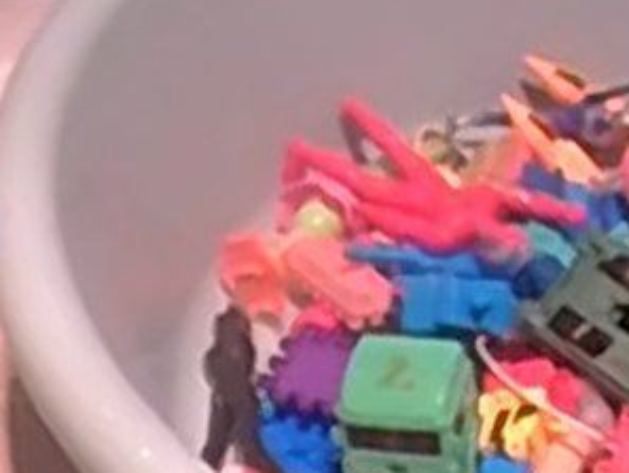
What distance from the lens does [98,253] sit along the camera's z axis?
2.098 feet

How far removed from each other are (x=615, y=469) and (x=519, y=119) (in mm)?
300

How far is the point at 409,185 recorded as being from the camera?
0.84 meters

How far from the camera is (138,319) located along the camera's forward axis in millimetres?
654

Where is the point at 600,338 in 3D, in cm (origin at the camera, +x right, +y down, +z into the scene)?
(14.3, 5.1, 74.2)

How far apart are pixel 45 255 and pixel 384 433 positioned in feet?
0.61

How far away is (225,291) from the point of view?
830 mm

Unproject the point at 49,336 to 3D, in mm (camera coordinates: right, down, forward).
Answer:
(-98, 37, 565)

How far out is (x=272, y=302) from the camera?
0.82 metres

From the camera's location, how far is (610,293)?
744 millimetres

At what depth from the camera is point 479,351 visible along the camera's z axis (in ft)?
2.44

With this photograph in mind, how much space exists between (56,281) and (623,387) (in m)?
0.28

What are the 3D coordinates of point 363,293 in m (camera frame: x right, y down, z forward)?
(0.026, 0.030, 0.789)

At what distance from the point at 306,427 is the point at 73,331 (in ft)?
0.73

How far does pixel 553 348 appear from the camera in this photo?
0.74 meters

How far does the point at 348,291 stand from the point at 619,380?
0.15 meters

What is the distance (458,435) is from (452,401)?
1.8 centimetres

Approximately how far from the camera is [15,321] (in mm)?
577
